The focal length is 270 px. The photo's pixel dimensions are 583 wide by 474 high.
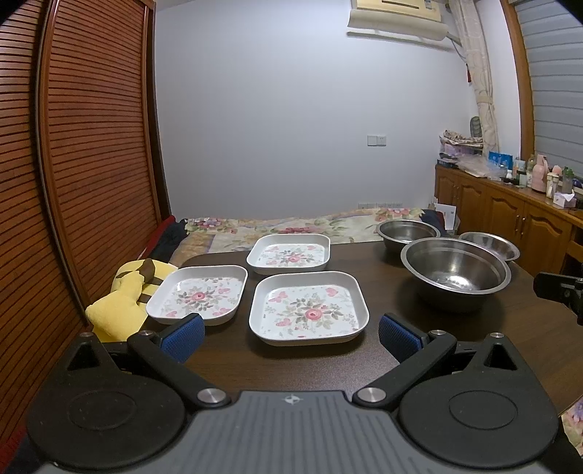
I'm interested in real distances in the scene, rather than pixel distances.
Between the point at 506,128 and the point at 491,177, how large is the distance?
1.818 feet

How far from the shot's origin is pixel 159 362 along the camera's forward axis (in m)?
0.073

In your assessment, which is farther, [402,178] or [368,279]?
[402,178]

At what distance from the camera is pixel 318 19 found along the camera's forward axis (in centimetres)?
161.9

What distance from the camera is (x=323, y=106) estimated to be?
195.5 centimetres

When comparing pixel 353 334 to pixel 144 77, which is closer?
pixel 353 334

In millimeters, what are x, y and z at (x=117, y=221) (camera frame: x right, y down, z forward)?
(-720, -123, 932)

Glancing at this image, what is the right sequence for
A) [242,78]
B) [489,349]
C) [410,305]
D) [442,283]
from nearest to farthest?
[489,349], [410,305], [442,283], [242,78]

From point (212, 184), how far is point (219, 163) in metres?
0.192

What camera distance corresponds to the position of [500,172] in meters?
1.380

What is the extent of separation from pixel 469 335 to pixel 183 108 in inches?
95.44

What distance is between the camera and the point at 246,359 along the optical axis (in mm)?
294

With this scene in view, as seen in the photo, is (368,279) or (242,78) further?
(242,78)

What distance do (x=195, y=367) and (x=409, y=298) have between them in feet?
0.995

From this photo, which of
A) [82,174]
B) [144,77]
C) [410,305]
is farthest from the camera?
[144,77]

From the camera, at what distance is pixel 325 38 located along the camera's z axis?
1696mm

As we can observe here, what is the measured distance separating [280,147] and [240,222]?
0.878m

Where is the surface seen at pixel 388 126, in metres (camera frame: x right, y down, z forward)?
(0.788, -1.050, 2.005)

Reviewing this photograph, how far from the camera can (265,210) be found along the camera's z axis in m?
2.319

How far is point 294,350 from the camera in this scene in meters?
0.303

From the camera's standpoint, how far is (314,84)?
187.8 cm

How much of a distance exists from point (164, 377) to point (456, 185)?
2285mm

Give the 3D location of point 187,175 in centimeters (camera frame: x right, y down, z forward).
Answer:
(-93.9, -66.7, 218.8)
